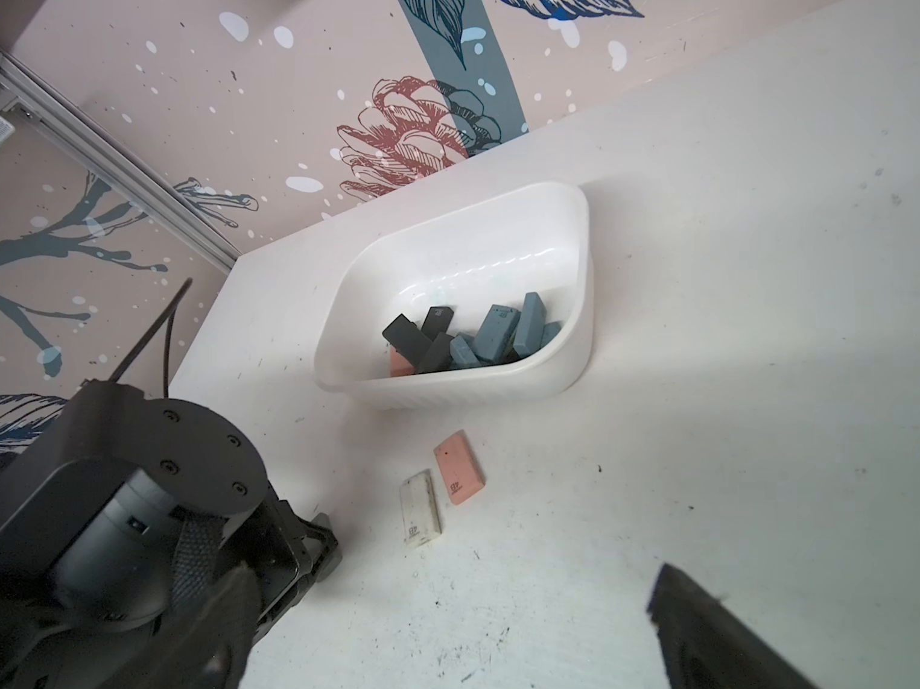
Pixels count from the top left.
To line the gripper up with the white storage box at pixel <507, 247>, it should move 2 inches right and 0 inches up.
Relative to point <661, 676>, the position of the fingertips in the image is higher.
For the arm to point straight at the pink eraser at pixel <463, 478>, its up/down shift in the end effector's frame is 5 inches down.
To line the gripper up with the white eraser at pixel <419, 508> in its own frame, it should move 1 inch left and 5 inches down.
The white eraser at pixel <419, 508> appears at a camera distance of 12 inches.
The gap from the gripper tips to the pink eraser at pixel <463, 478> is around 8 inches.
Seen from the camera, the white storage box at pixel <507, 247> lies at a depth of 15 inches.
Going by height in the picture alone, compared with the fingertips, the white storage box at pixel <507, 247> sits higher.
